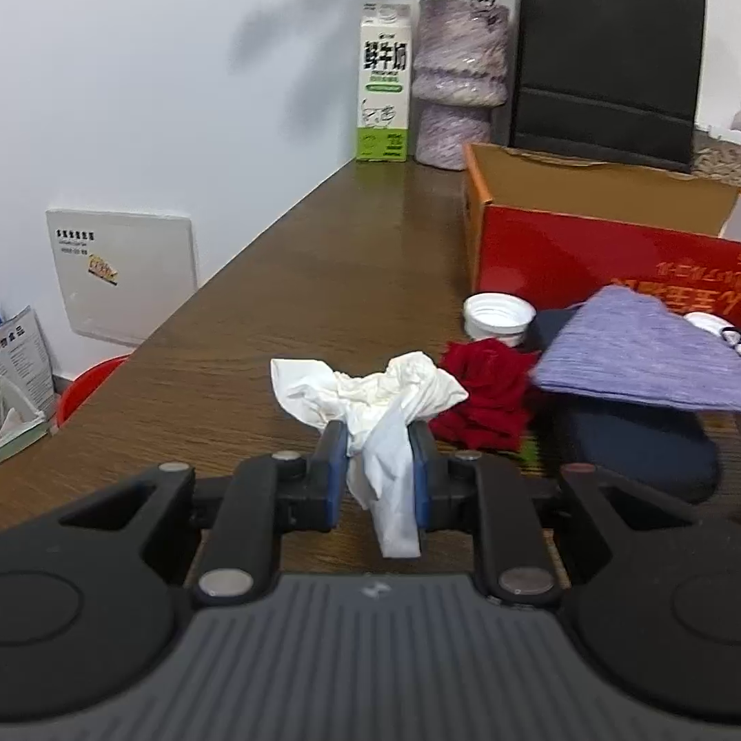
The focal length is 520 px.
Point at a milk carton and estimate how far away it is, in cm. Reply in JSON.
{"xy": [384, 23], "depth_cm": 63.7}
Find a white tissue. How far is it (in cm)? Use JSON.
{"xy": [377, 406], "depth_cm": 14.7}
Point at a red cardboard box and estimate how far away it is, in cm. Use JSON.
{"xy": [553, 229], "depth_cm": 29.9}
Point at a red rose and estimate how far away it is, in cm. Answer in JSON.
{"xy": [492, 418], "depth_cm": 20.5}
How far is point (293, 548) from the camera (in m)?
0.171
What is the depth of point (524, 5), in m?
0.577
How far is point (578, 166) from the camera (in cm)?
49.1
